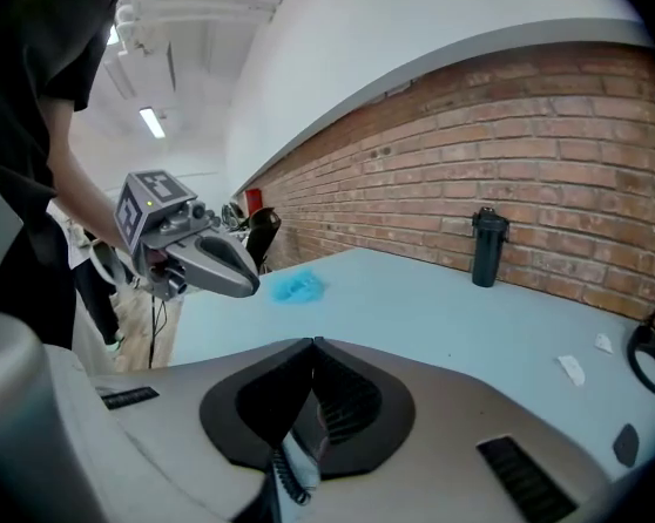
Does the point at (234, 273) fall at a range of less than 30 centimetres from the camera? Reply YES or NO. YES
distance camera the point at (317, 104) 68 centimetres
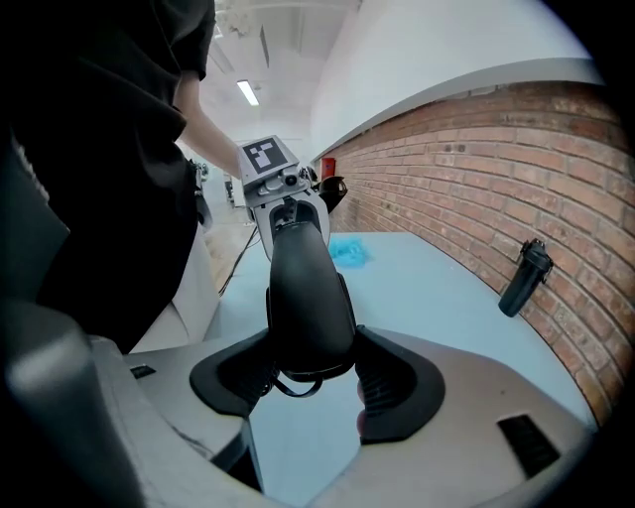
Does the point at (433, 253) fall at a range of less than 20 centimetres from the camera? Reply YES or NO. NO
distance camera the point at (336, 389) 17 centimetres
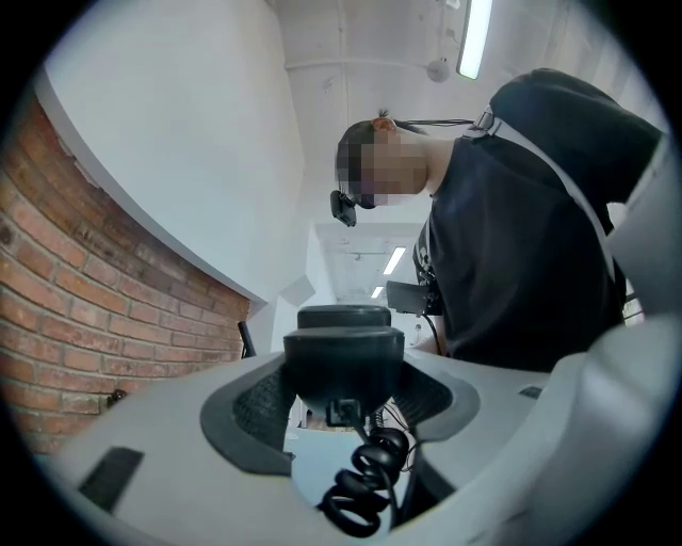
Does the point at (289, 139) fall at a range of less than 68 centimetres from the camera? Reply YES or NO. NO
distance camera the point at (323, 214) 140 centimetres
